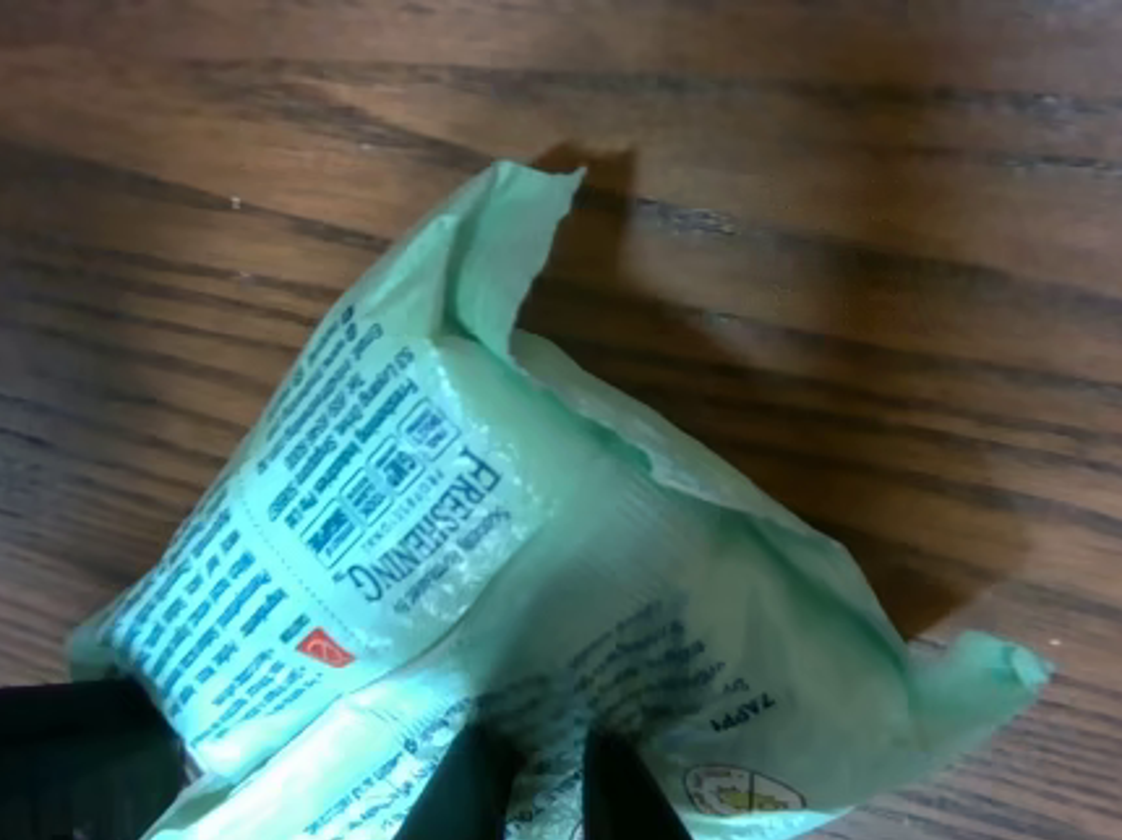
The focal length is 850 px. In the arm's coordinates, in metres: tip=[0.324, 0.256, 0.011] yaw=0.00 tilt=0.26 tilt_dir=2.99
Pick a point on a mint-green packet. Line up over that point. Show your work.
Mint-green packet: at (473, 549)
Going straight down, the gripper lands at: (564, 776)
Error right in the picture ≈ -0.007 m
Error up in the picture ≈ 0.032 m
Picture right, in the arm's axes = (cos(yaw), sin(yaw)) = (cos(0.00), sin(0.00)) = (1.000, 0.000)
Picture up, in the arm's axes = (-sin(yaw), cos(yaw)) = (0.000, 1.000)
Move = error right × picture right + error up × picture up = -0.007 × (1.000, 0.000) + 0.032 × (0.000, 1.000) = (-0.007, 0.032) m
Target = tip + move = (0.324, 0.256) + (-0.007, 0.032) = (0.317, 0.288) m
Length of the move = √((-0.007)² + 0.032²) = 0.033 m
Lined up before moving (within 0.02 m)? 0.033 ≥ 0.02, so no
